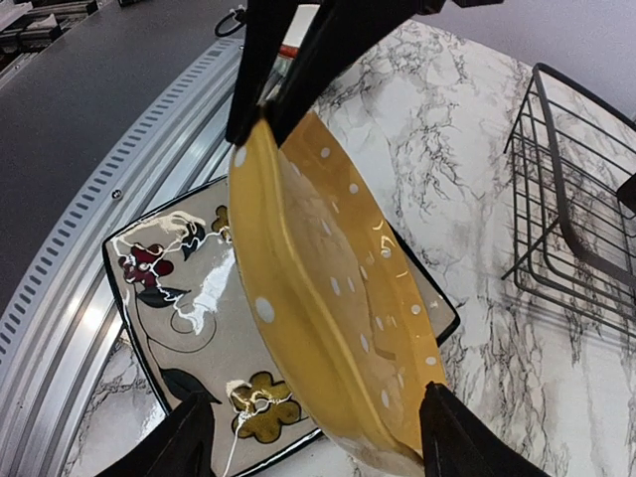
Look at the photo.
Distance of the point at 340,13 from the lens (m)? Somewhere near 0.071 meters.
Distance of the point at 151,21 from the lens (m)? Somewhere near 0.483 meters.
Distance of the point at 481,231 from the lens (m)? Somewhere near 0.302 meters.
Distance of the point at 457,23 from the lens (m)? Somewhere near 0.543 meters.
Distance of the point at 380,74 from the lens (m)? Somewhere near 0.419 meters.
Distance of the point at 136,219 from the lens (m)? Somewhere near 0.259 meters.
